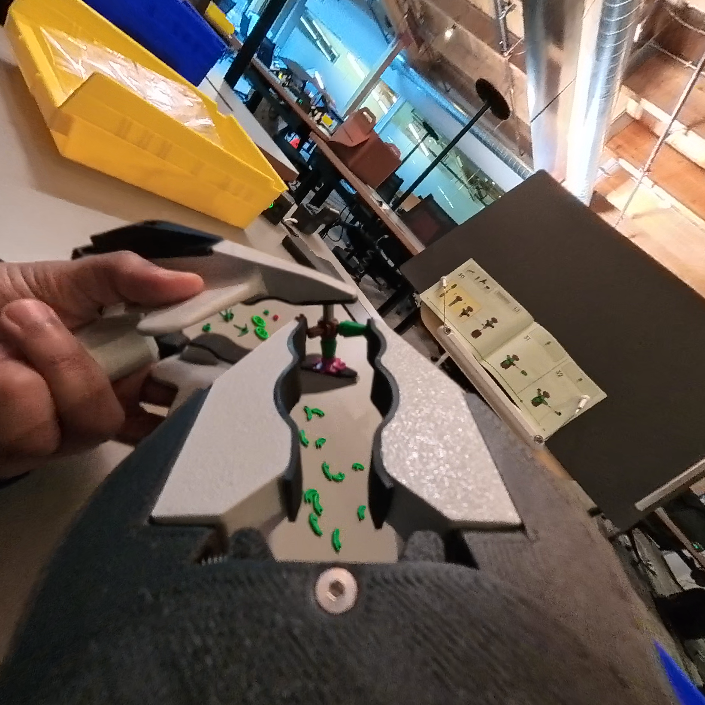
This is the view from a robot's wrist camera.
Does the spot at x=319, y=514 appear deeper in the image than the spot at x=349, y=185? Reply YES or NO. NO
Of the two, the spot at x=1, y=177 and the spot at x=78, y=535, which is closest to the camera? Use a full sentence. Checking the spot at x=1, y=177 against the spot at x=78, y=535, the one with less depth is the spot at x=78, y=535.
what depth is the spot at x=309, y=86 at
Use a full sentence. The estimated depth of the spot at x=309, y=86 from the camera is 2442 mm.
